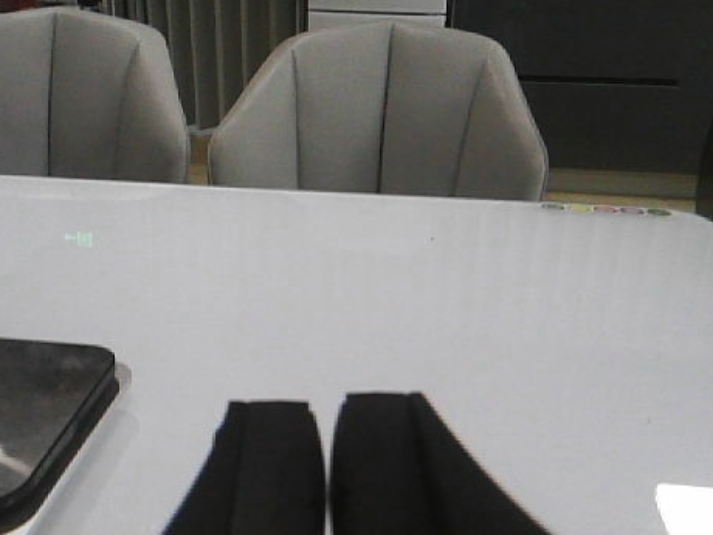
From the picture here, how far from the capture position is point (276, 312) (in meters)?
0.607

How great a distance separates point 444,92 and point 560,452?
73.2cm

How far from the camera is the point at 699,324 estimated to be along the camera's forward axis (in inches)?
24.49

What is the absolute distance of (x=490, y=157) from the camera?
1.049 m

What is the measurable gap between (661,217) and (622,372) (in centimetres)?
35.5

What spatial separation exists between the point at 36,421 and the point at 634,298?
484 millimetres

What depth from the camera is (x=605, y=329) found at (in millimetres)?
606

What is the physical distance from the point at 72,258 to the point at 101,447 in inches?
11.85

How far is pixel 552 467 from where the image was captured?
448mm

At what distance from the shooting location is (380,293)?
2.117 feet

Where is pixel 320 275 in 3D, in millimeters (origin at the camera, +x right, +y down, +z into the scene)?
(-32, 7, 677)

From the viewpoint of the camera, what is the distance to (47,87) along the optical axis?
1162mm

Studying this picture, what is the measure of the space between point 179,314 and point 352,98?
0.625m

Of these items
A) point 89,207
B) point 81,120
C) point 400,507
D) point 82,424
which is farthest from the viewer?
point 81,120

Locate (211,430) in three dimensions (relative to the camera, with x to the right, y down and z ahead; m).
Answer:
(-0.087, 0.097, 0.456)

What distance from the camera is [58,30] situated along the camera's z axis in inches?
45.40

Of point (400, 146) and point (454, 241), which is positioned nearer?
point (454, 241)

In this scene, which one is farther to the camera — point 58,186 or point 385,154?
point 385,154

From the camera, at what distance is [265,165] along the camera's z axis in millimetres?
1106

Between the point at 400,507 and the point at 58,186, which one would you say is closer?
the point at 400,507

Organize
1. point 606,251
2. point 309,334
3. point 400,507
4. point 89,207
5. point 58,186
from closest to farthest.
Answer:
1. point 400,507
2. point 309,334
3. point 606,251
4. point 89,207
5. point 58,186

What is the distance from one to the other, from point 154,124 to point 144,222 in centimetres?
33.5

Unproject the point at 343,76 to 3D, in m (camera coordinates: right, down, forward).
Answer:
(-0.020, -0.284, 1.129)
